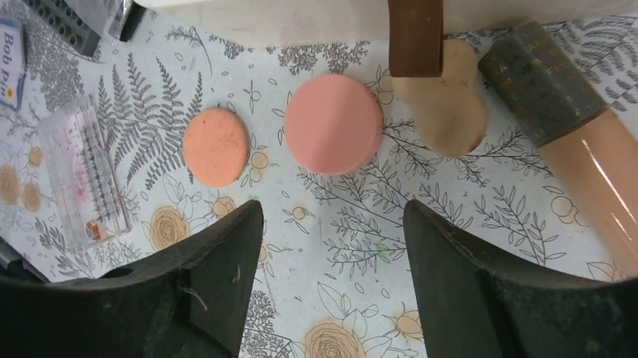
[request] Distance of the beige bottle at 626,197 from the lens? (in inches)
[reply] approximately 5.3 inches
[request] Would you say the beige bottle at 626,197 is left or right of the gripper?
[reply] right
